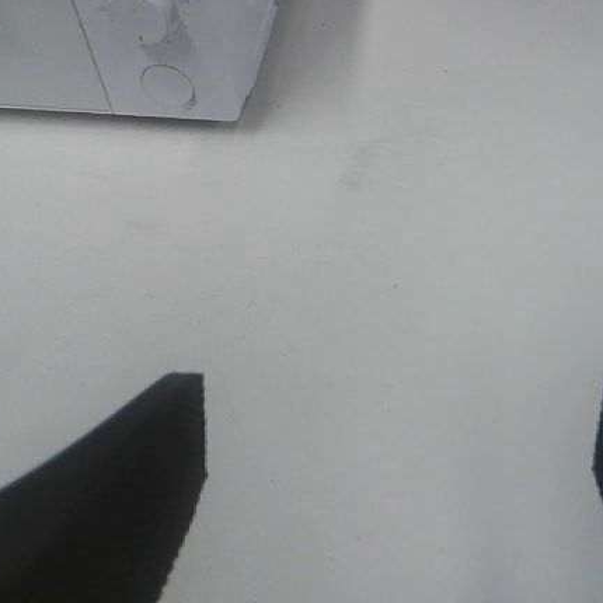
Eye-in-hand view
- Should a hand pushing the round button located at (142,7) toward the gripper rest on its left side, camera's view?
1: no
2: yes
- 2
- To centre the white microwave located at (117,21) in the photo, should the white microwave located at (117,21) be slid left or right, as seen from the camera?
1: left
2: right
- 2
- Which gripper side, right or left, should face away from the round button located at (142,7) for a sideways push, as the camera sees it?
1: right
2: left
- 1
